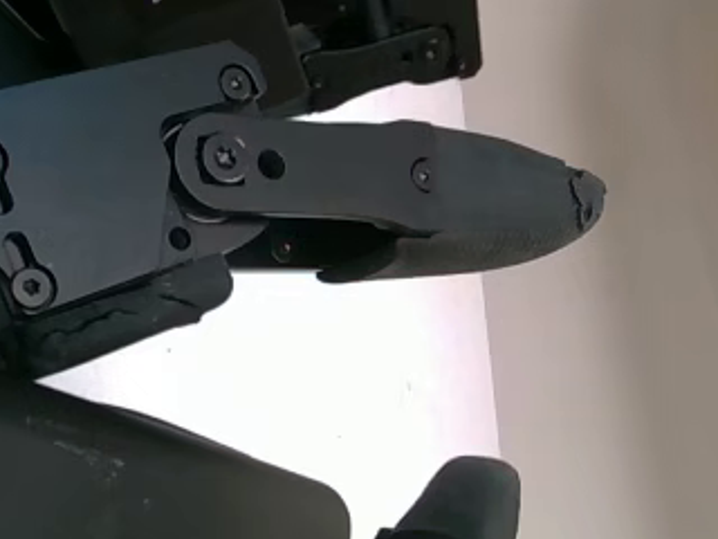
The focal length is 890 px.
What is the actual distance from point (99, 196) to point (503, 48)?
830 mm

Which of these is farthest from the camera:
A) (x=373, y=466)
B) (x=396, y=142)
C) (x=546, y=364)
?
(x=546, y=364)

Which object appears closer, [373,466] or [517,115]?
[373,466]

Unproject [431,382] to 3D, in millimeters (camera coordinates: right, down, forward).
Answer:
(39, 63, 494)

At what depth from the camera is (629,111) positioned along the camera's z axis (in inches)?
31.31

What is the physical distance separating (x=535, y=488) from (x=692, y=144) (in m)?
0.315

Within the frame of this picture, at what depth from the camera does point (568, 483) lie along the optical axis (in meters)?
0.701

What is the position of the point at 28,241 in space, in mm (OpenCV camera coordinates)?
(-29, -2, 74)

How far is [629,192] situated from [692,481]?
0.800ft

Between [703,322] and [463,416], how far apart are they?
276 mm

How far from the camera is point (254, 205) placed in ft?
0.286

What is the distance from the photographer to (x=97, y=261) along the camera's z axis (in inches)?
3.07

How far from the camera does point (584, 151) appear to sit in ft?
2.615

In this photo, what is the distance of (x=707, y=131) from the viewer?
760 millimetres

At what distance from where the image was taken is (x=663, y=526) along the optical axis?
2.176 feet

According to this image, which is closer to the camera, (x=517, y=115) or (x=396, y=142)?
(x=396, y=142)

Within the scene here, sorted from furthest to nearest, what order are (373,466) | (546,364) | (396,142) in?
1. (546,364)
2. (373,466)
3. (396,142)

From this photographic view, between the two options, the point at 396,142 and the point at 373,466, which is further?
the point at 373,466

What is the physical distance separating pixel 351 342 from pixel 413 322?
3.48 inches

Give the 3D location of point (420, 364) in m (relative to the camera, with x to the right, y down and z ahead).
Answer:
(0.032, 0.051, 0.481)

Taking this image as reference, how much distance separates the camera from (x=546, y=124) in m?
0.820

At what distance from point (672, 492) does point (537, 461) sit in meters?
0.101

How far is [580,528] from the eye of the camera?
68.6 centimetres
